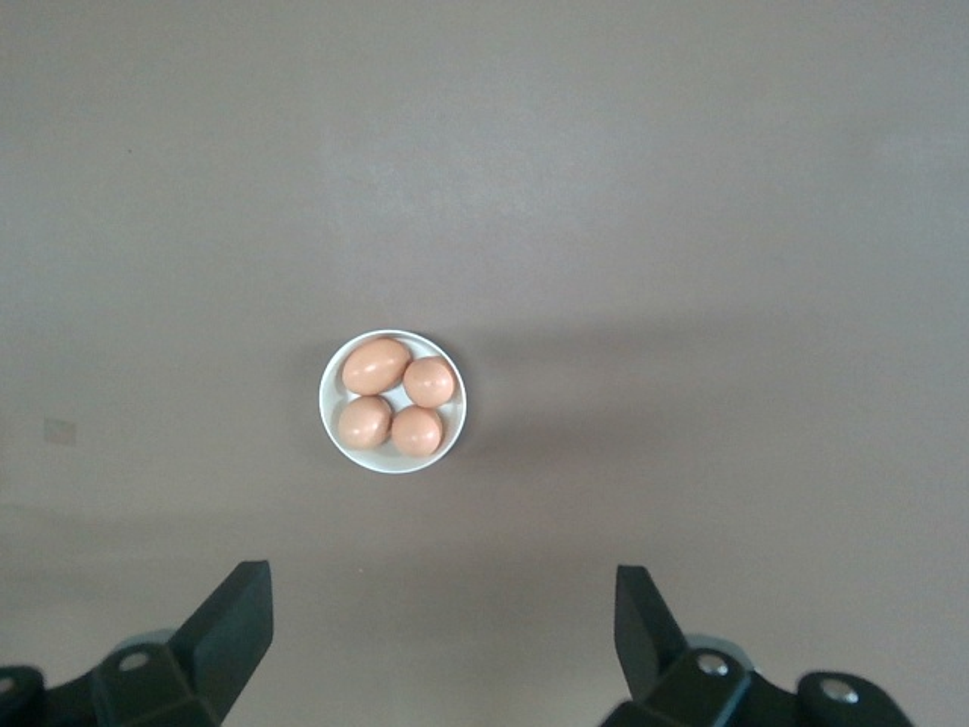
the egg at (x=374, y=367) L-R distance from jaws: left 78 mm
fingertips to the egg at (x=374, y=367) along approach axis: 314 mm
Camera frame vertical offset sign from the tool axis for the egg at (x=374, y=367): up
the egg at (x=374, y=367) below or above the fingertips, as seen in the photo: above
